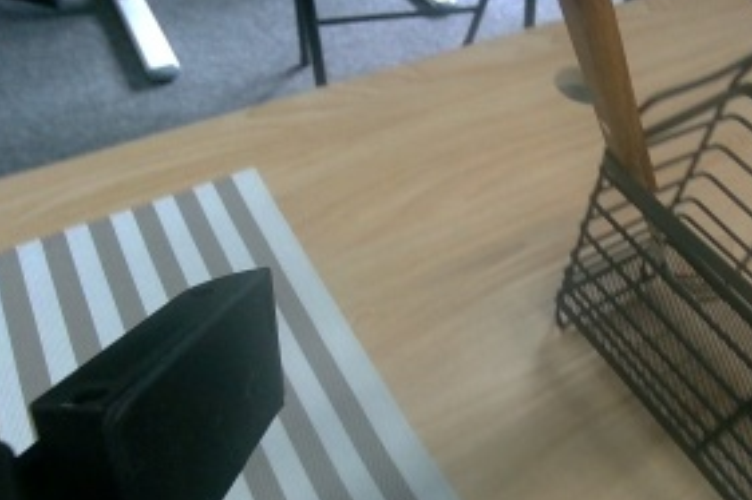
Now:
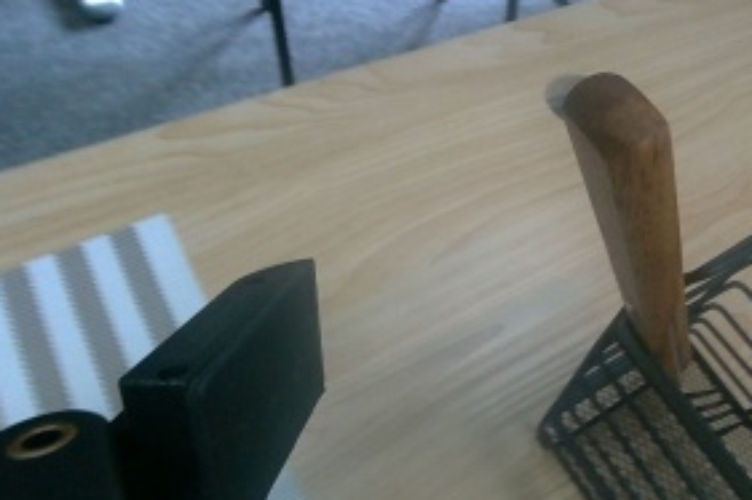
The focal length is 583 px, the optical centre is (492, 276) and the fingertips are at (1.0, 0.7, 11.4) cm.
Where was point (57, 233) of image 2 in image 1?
[173, 182]
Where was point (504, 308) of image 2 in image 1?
[527, 231]
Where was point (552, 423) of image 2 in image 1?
[570, 302]
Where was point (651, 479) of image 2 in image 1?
[658, 349]
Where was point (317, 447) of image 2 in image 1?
[377, 327]
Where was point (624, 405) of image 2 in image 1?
[631, 290]
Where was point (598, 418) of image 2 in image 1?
[608, 302]
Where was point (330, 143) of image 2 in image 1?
[381, 117]
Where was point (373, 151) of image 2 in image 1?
[415, 122]
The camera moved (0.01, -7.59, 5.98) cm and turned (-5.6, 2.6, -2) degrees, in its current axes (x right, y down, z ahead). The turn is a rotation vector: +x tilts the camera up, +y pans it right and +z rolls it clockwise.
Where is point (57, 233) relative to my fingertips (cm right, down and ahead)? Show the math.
Same point in image 1: (173, 182)
Lens distortion: small
With the camera's turn undone = (173, 182) rotated by (5.6, -2.6, 2) degrees = (135, 107)
Shift in y = 107 - 233 = -126 px
Pixels from centre = 107 - 276 = -169 px
Depth = (focal length * move down - pixels from centre * move ahead) / shift = (583 * (-7.59) - (-169) * 5.98) / (-126) = (-4424.97 - (-1010.62)) / (-126) = -3414.35 / (-126) = 27.1 cm
Right of the camera ≈ -20.5 cm
Down from the camera ≈ -2.0 cm
Offset = (right, down, depth) - fingertips = (-20.5, -2.0, 27.1) - (1.0, 0.7, 11.4) = (-21.5, -2.7, 15.7) cm
Between the fingers? no
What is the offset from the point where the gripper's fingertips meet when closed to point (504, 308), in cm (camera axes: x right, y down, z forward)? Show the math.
Same point in image 1: (527, 231)
Lens distortion: small
With the camera's turn undone = (527, 231) rotated by (5.6, -2.6, 2) degrees = (503, 174)
Shift in y = 174 - 308 = -134 px
Pixels from centre = 174 - 276 = -102 px
Depth = (focal length * move down - pixels from centre * move ahead) / shift = (583 * (-7.59) - (-102) * 5.98) / (-134) = (-4424.97 - (-609.96)) / (-134) = -3815.01 / (-134) = 28.5 cm
Right of the camera = (x - centre x) * depth / focal length = (504 - 492) * 28.5 / 583 = 0.6 cm
Down from the camera = (y - centre y) * depth / focal length = (308 - 276) * 28.5 / 583 = 1.6 cm
Offset = (right, down, depth) - fingertips = (0.6, 1.6, 28.5) - (1.0, 0.7, 11.4) = (-0.4, 0.9, 17.1) cm
Between the fingers? no
